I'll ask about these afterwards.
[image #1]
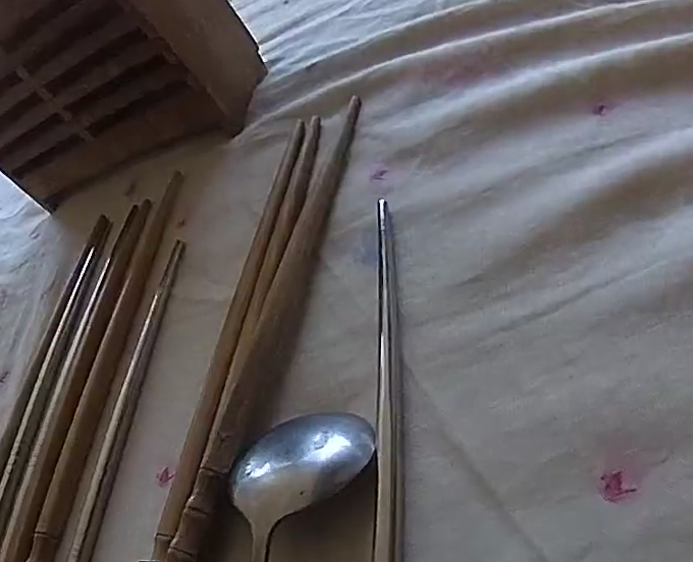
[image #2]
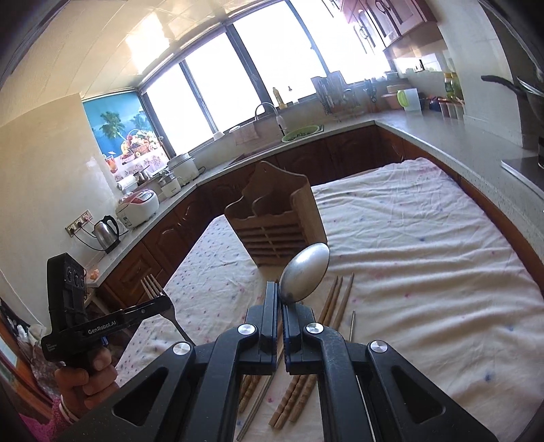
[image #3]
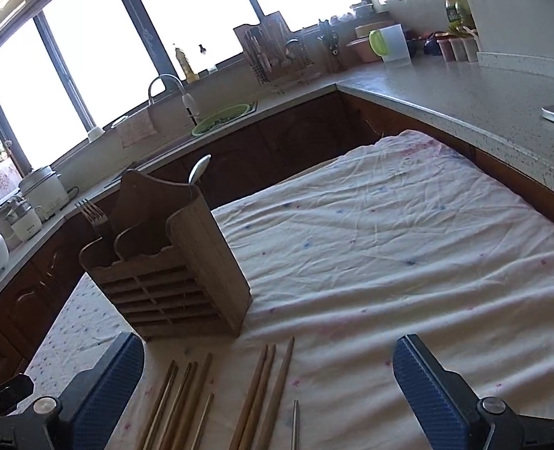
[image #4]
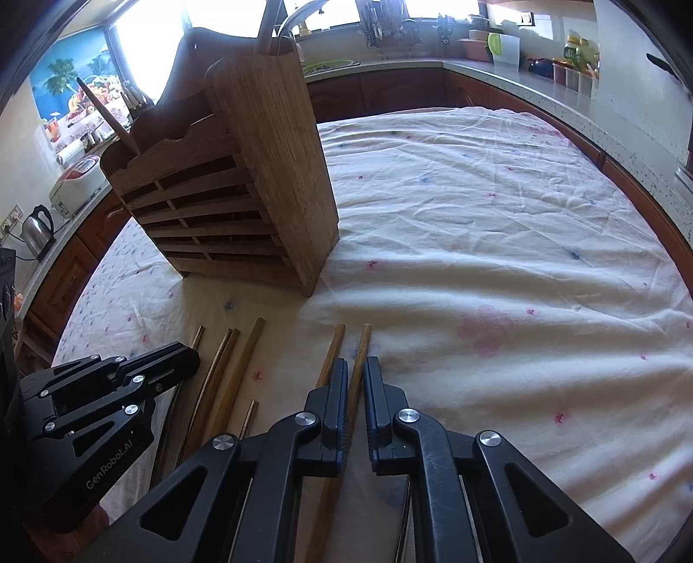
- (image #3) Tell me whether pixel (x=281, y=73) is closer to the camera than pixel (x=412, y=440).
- No
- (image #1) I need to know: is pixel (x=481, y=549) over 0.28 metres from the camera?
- No
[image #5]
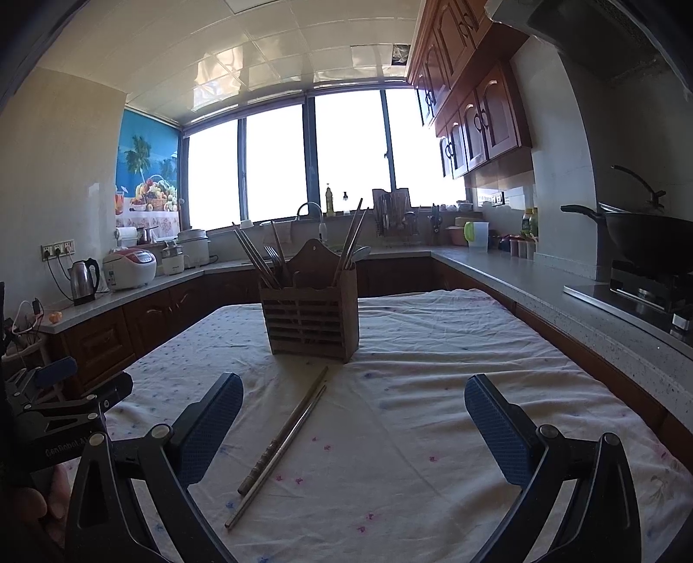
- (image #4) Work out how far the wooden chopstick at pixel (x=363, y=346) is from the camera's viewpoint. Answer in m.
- 0.133 metres
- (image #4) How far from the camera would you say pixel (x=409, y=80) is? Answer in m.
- 0.809 metres
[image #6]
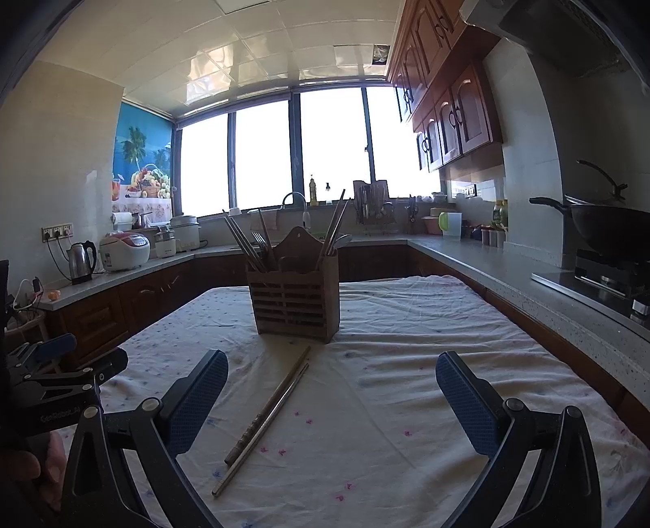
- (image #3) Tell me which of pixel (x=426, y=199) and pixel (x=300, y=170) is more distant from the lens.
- Pixel (x=300, y=170)
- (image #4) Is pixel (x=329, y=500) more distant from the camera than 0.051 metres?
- Yes
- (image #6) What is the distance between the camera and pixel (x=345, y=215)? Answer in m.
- 1.908 metres
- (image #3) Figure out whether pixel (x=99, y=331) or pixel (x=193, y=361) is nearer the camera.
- Pixel (x=193, y=361)
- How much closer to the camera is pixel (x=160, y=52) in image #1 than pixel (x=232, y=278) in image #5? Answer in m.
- 1.291 metres
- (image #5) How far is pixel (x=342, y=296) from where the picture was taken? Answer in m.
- 0.373 metres
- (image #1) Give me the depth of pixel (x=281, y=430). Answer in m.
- 0.143 metres
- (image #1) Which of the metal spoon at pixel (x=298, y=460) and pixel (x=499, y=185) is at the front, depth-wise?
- The metal spoon at pixel (x=298, y=460)
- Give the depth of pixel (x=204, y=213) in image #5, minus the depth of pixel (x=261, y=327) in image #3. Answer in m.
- 1.864 metres
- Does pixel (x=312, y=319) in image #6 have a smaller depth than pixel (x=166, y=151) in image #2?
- Yes
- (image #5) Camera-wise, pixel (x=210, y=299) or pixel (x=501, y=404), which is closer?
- Pixel (x=501, y=404)
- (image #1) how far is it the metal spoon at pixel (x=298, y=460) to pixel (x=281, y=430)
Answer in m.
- 0.013 metres
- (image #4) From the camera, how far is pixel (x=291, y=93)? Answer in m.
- 0.099 metres
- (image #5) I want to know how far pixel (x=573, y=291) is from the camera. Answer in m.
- 0.408 metres
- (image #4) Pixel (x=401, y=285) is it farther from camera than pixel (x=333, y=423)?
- Yes
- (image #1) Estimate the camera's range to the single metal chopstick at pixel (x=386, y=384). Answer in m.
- 0.143 metres
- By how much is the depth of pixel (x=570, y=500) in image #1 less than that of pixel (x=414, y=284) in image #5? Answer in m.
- 1.358 metres
